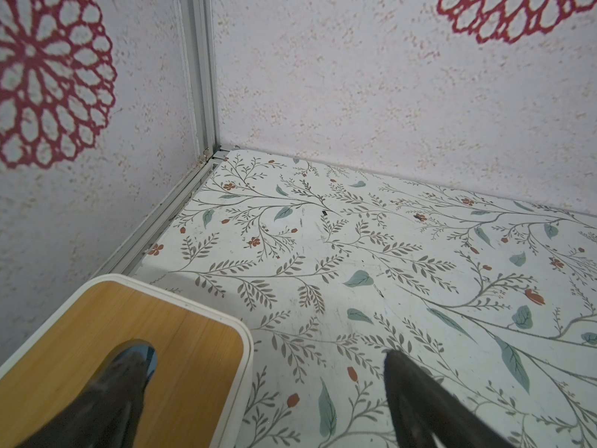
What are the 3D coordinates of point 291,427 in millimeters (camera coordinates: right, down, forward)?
(-5, 128, 171)

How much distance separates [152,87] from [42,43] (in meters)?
0.14

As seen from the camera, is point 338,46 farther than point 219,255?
Yes

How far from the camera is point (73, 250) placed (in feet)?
0.80

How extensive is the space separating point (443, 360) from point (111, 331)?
9.67 inches

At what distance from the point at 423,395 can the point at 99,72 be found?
1.130ft

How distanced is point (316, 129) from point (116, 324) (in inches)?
15.18

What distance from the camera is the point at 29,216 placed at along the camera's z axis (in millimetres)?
193

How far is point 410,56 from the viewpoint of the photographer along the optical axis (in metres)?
0.36

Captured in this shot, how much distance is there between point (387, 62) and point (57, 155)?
0.41m

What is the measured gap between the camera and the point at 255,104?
16.69 inches

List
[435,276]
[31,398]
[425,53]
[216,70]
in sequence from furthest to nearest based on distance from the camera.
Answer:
[216,70]
[425,53]
[435,276]
[31,398]

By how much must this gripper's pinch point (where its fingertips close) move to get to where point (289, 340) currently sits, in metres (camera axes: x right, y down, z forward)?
(0.003, 0.041, 0.117)

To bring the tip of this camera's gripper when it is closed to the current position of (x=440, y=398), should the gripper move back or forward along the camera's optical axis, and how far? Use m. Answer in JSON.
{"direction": "back", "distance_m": 0.021}

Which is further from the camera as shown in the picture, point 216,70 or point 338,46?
point 216,70

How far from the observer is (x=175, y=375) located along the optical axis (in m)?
0.13

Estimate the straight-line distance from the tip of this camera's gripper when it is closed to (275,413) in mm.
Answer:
109

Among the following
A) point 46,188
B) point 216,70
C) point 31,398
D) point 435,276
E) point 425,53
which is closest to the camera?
point 31,398

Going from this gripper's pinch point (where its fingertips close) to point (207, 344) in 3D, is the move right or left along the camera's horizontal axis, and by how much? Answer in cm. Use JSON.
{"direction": "left", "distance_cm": 4.1}

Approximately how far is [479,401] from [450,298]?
8.3cm

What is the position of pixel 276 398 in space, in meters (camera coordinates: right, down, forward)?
(-0.017, 0.117, 0.181)

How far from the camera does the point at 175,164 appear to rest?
394mm

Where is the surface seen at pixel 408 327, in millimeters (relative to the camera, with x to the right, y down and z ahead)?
(95, 86, 236)

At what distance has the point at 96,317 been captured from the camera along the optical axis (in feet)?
0.46

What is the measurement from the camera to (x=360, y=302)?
248 mm

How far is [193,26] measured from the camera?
346 millimetres
